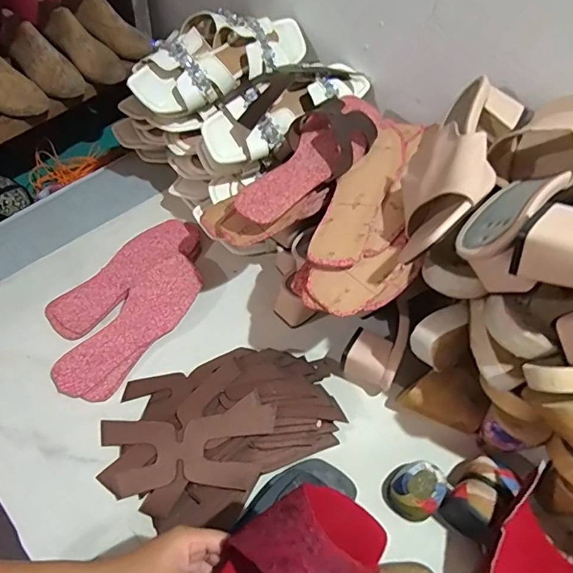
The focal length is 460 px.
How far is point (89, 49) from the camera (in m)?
0.81
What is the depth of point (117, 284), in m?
0.67
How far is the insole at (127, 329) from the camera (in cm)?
62.7
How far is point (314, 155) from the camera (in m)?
0.53
